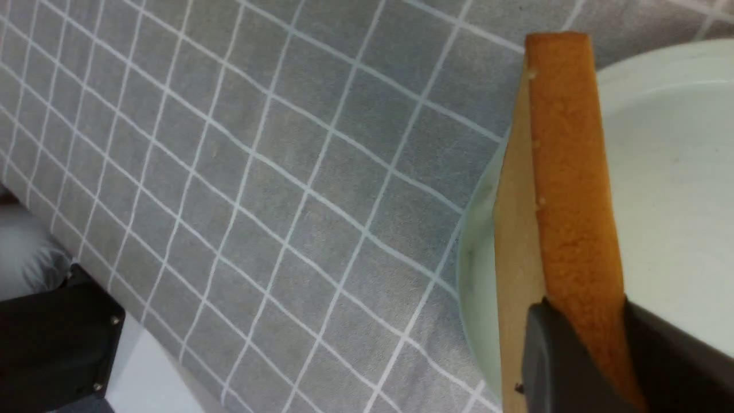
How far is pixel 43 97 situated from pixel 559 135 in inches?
19.78

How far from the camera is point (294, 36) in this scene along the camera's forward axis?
12.16 inches

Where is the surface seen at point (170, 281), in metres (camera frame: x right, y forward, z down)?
(-0.157, 0.395, 0.050)

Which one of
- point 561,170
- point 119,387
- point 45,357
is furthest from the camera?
point 119,387

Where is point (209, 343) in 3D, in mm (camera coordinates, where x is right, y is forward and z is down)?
(-122, 377, 92)

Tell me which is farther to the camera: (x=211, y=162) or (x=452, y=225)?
(x=211, y=162)

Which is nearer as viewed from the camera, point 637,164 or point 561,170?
point 561,170

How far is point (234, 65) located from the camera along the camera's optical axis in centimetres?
33.8

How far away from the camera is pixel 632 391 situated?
90 mm

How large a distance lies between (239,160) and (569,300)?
0.932 ft

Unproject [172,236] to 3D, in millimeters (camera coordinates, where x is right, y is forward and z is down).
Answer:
(-153, 389, 15)

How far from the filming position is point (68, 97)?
0.446m

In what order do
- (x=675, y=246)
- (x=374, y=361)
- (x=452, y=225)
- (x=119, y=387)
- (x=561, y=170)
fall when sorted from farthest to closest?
1. (x=119, y=387)
2. (x=374, y=361)
3. (x=452, y=225)
4. (x=675, y=246)
5. (x=561, y=170)

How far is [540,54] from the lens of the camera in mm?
114

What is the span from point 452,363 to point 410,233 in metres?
0.072

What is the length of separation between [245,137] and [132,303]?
186mm

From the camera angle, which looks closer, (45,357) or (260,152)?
(260,152)

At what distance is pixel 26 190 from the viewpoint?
19.70 inches

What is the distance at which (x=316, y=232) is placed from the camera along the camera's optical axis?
0.315 m

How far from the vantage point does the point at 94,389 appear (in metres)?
0.447

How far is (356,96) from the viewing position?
29.0cm

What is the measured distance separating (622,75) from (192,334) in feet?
1.073

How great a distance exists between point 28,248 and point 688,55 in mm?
545
